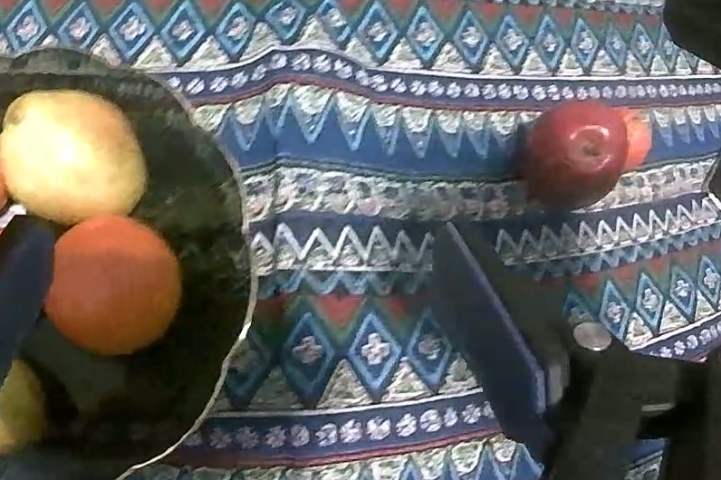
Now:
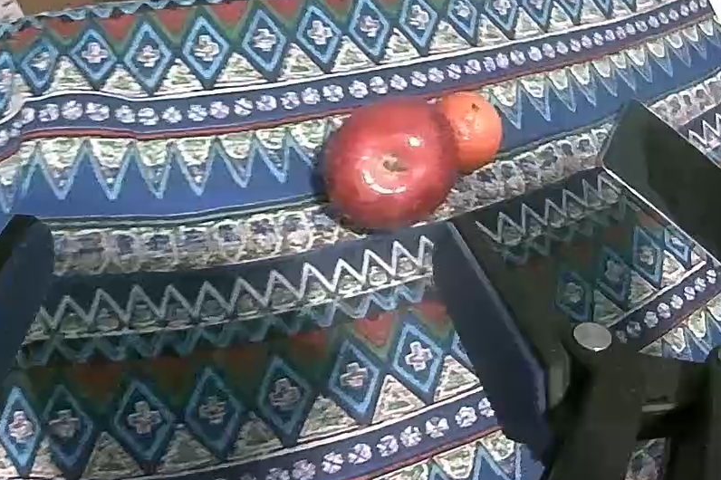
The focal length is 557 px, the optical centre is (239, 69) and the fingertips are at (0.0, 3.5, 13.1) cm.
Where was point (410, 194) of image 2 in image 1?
[599, 176]
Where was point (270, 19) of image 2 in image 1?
[476, 20]
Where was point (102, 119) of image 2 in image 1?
[346, 77]
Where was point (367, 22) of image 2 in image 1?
[548, 38]
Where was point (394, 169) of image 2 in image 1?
[590, 153]
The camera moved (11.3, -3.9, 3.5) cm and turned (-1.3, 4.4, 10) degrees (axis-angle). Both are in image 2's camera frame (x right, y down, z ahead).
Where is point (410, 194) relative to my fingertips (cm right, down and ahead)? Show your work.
Same point in image 1: (599, 176)
Lens distortion: too large to triangulate
Depth ≈ 25.1 cm
Right of the camera ≈ 8.1 cm
Down from the camera ≈ 5.9 cm
Offset = (right, down, depth) - fingertips = (8.1, 5.9, 25.1) - (0.0, 3.5, 13.1) = (8.1, 2.4, 12.0) cm
Between the fingers? no
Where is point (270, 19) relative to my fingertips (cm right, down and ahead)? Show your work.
Same point in image 1: (476, 20)
Lens distortion: too large to triangulate
Depth ≈ 35.2 cm
Right of the camera = (x - centre x) × depth / focal length = (270 - 239) × 35.2 / 557 = 2.0 cm
Down from the camera = (y - centre y) × depth / focal length = (19 - 69) × 35.2 / 557 = -3.2 cm
Offset = (right, down, depth) - fingertips = (2.0, -3.2, 35.2) - (0.0, 3.5, 13.1) = (2.0, -6.7, 22.1) cm
Between the fingers? no
